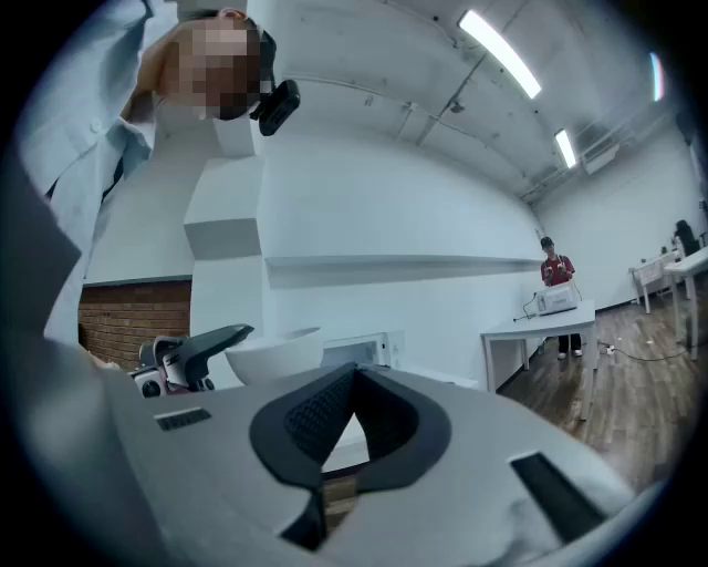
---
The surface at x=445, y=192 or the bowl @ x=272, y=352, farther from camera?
The surface at x=445, y=192
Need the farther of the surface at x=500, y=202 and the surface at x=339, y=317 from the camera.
The surface at x=500, y=202
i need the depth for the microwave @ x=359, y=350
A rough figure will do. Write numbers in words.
Nine hundred seventy-four millimetres
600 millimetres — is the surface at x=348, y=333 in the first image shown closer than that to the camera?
No
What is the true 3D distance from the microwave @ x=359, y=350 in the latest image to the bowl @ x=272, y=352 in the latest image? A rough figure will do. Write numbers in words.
Nine hundred forty-one millimetres
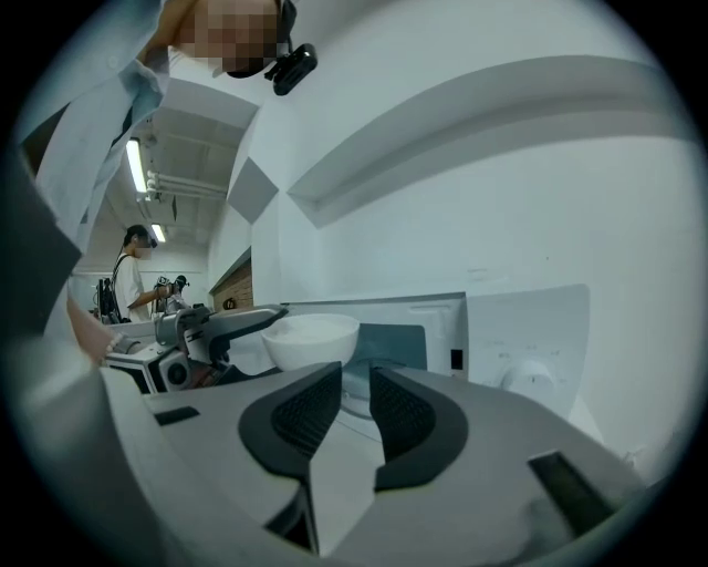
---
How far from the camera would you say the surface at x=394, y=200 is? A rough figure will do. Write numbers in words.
Four hundred ninety-two millimetres
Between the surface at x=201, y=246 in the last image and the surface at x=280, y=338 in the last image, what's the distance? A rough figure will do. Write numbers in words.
Five thousand six hundred sixty-three millimetres
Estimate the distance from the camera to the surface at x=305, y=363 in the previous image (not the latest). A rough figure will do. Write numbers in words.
One hundred twenty-seven millimetres
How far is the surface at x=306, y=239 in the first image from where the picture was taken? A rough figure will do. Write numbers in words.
Nine hundred forty-two millimetres
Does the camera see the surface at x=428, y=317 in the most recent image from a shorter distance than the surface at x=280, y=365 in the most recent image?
No
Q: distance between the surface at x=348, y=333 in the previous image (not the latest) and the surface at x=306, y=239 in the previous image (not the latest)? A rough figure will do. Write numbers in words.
Six hundred twenty-four millimetres
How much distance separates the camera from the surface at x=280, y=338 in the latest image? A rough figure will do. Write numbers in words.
One hundred fifty-three millimetres
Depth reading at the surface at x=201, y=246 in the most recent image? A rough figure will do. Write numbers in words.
Three thousand seven hundred eleven millimetres
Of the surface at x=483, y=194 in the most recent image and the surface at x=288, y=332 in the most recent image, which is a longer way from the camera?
The surface at x=483, y=194 in the most recent image
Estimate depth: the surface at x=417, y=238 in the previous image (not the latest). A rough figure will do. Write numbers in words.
One thousand one hundred ninety-two millimetres
